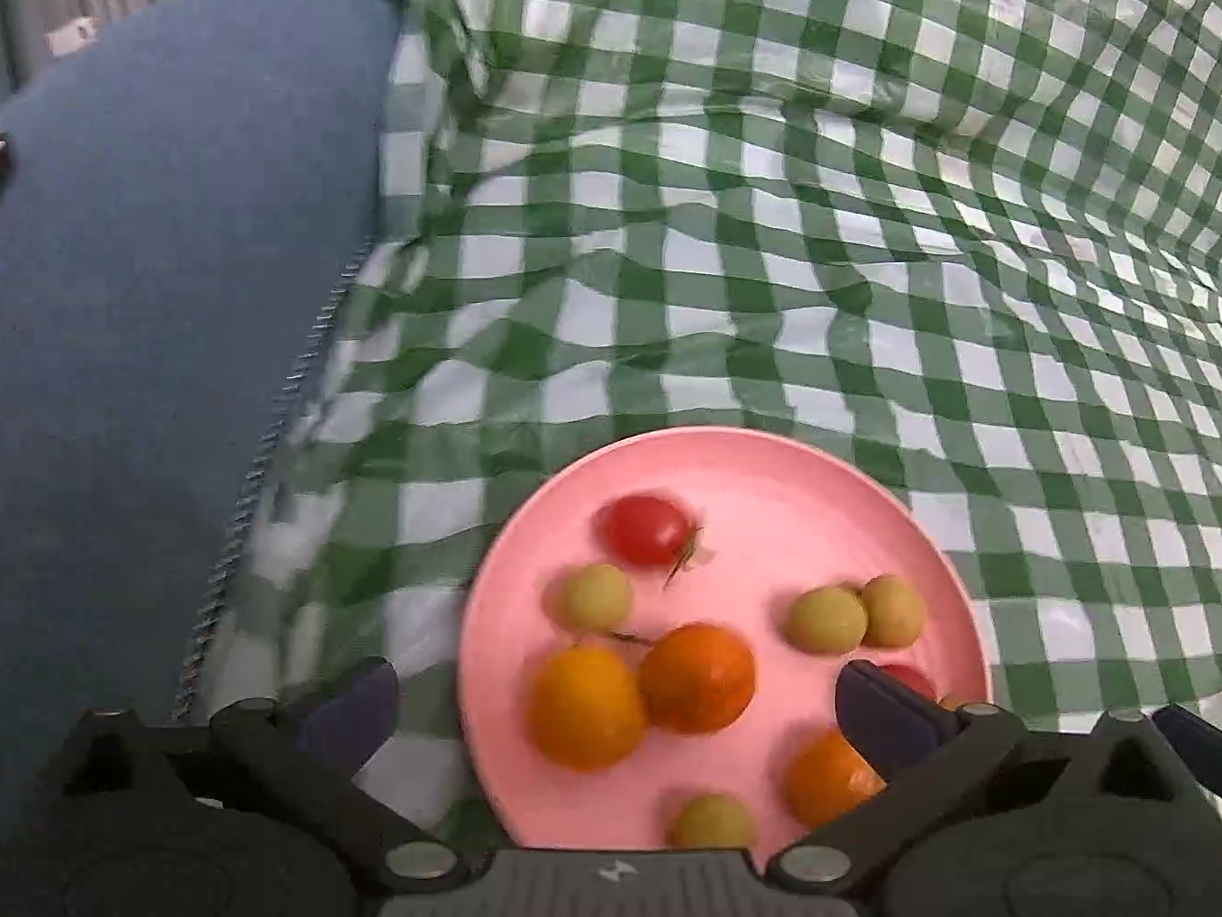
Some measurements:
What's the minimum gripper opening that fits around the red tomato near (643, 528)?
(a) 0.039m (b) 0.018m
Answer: (a) 0.039m
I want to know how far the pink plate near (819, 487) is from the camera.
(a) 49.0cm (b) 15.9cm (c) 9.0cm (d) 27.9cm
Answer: (d) 27.9cm
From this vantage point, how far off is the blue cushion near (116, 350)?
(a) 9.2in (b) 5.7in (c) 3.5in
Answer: (b) 5.7in
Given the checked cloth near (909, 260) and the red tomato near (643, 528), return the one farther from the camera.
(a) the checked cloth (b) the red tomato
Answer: (a) the checked cloth
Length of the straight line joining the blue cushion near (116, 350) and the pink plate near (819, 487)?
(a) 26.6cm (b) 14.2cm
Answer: (a) 26.6cm
